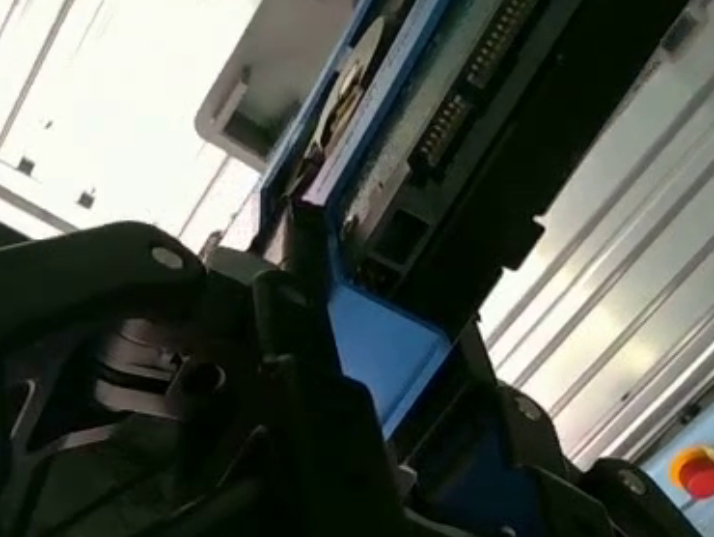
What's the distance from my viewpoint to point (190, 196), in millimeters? roughly 476 millimeters
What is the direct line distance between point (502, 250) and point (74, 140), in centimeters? roughly 38.9 centimeters
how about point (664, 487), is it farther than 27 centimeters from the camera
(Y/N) Y
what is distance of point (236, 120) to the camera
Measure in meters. roughly 0.445 meters
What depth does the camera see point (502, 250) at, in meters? roughly 0.126 meters
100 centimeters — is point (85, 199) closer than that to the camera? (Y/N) Y
